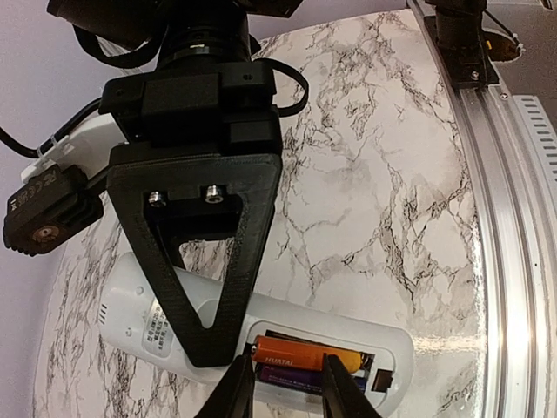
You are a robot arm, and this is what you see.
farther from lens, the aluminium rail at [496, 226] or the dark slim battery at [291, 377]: The aluminium rail
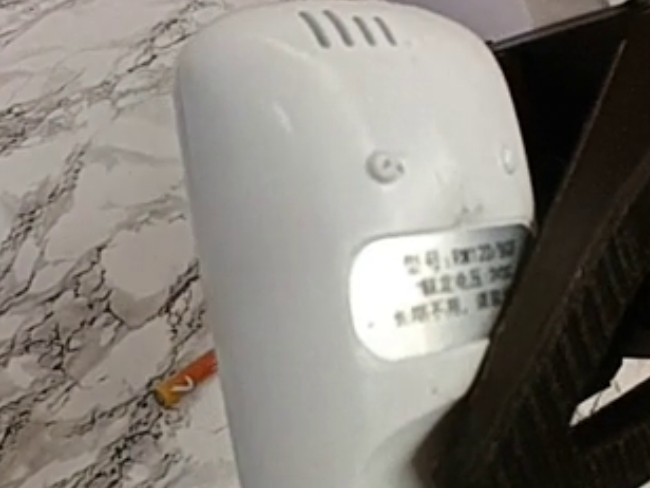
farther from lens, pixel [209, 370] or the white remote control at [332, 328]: Pixel [209, 370]
